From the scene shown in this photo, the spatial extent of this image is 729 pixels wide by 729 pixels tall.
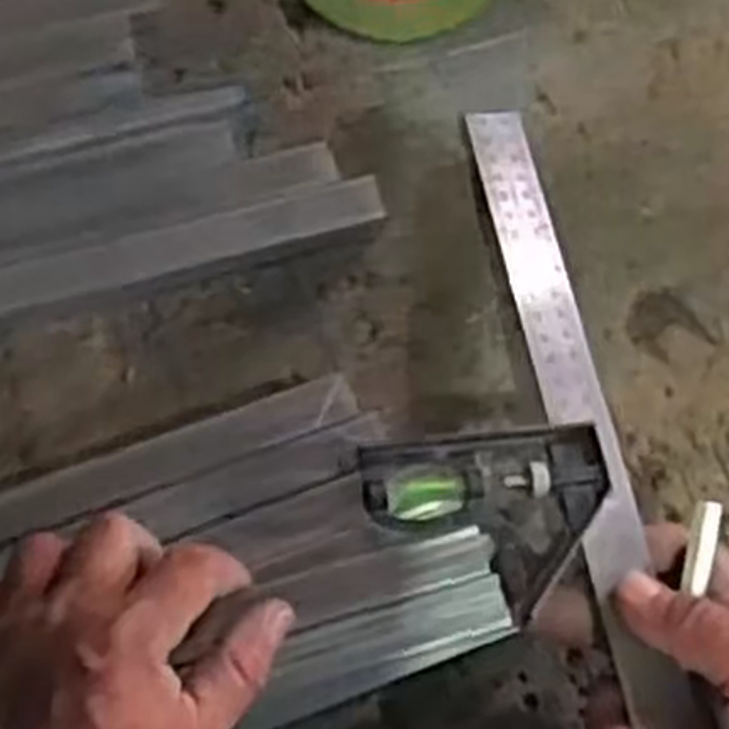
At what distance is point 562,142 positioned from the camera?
0.59 metres

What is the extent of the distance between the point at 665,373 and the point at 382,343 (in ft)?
0.40

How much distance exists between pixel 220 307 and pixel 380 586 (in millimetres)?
147

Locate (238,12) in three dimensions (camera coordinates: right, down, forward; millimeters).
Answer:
(-58, -164, 601)

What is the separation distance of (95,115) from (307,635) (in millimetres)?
246

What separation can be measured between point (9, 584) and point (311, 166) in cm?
21.4

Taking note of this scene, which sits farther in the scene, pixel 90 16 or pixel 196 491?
pixel 90 16

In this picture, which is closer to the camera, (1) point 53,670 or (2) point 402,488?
(1) point 53,670

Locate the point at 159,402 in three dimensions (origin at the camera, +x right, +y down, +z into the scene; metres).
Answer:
(-0.087, 0.016, 0.554)

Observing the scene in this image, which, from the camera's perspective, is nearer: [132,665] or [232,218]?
[132,665]

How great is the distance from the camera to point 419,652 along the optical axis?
1.640 ft

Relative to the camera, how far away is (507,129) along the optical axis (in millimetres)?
565

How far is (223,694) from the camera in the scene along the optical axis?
45.8cm

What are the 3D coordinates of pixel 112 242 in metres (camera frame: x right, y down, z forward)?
(-0.109, -0.053, 0.561)

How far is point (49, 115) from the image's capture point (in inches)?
22.29

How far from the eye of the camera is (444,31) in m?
0.59

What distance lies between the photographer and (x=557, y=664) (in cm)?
52.5

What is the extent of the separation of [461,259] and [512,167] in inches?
1.78

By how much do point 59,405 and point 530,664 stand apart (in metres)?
0.22

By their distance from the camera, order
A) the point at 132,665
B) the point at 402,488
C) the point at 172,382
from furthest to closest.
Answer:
1. the point at 172,382
2. the point at 402,488
3. the point at 132,665

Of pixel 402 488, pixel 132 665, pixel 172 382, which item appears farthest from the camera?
pixel 172 382

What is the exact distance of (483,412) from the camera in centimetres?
54.8

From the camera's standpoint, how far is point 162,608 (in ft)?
1.45
